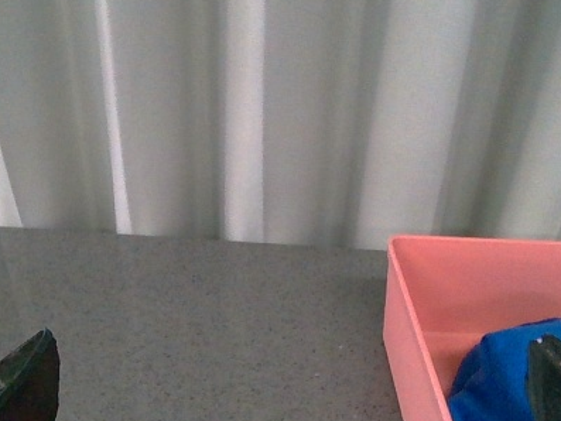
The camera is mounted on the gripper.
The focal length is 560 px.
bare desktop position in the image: (208,358)
